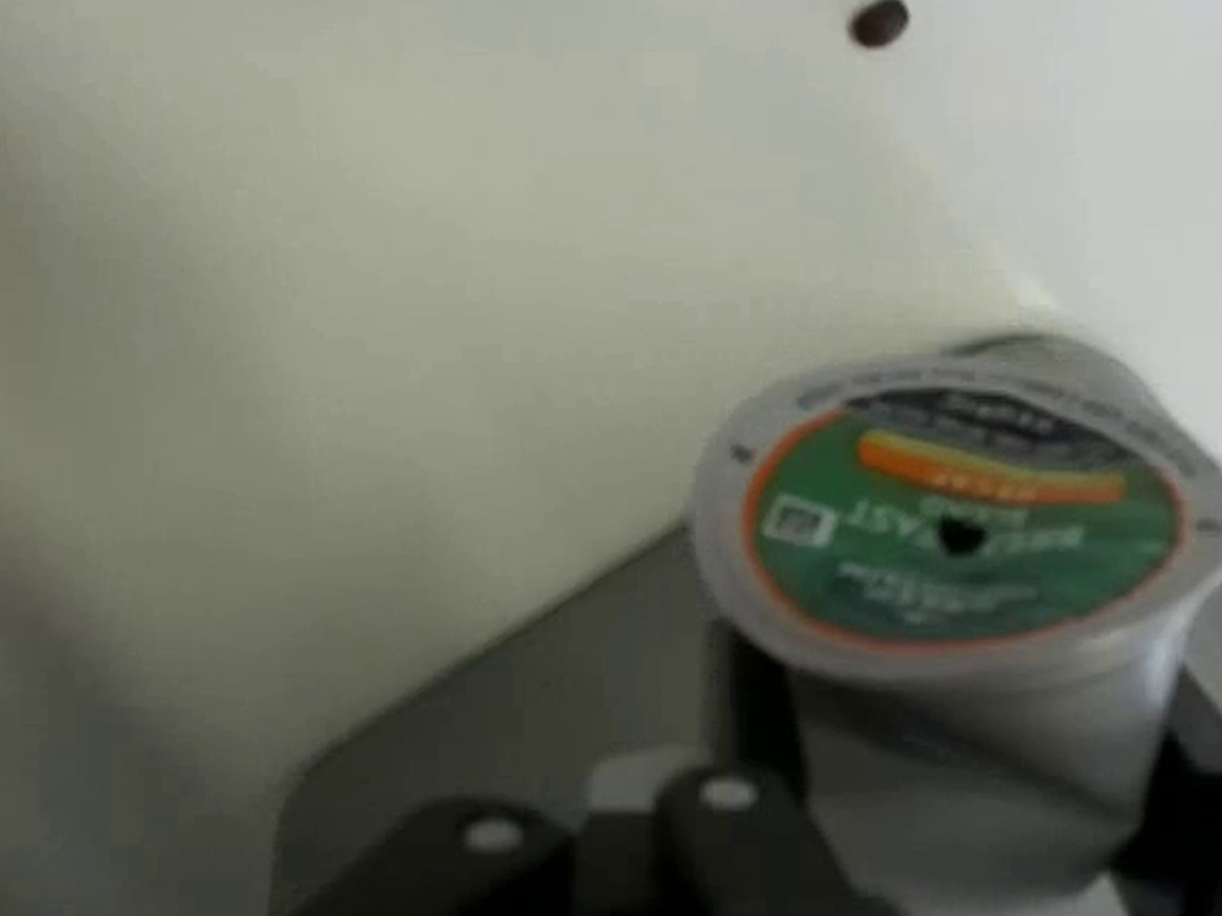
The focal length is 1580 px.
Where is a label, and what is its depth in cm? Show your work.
Pixel: (957, 522)
Opposite edges: (743, 525), (1182, 505)
Span in the image = sqrt((1182 - 743)**2 + (525 - 505)**2) = 439 px
Real span ~ 4.0 cm
Depth = focal length * real span / span in the image = 1580 * 4.0 / 439 = 14.4 cm
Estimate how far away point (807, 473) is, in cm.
15.5
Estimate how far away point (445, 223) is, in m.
0.315
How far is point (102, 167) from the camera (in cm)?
30.1
